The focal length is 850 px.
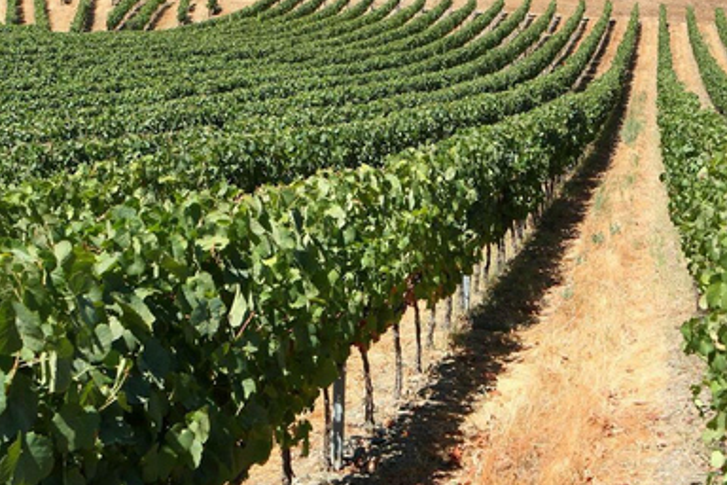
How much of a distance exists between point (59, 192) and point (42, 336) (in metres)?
6.99

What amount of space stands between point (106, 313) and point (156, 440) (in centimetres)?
69

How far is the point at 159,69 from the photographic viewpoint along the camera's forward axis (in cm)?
4117

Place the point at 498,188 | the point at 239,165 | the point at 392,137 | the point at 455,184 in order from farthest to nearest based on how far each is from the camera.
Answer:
the point at 392,137, the point at 239,165, the point at 498,188, the point at 455,184

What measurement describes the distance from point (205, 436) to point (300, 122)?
20276mm

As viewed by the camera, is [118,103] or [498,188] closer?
[498,188]

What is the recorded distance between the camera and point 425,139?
2197 cm

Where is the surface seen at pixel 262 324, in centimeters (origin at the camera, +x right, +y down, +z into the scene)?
(-67, 55, 571)

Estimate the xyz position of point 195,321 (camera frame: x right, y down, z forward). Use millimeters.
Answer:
(-968, 454, 4969)

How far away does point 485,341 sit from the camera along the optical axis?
11.3m

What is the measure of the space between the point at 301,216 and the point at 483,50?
1805 inches

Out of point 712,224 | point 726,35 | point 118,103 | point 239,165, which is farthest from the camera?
point 726,35

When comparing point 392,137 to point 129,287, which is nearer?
point 129,287

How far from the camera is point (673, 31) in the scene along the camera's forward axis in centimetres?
5696

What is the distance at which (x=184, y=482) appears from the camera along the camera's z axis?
4.53m

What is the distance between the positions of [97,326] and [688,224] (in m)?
8.33

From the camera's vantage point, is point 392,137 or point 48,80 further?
point 48,80

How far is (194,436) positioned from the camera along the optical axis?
440 cm

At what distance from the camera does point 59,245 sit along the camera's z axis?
4451 millimetres

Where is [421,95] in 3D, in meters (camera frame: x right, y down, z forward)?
(2.33, -5.88, 33.93)

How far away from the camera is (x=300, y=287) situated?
6148 mm

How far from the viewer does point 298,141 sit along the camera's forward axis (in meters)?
18.4

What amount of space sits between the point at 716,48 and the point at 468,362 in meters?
50.1
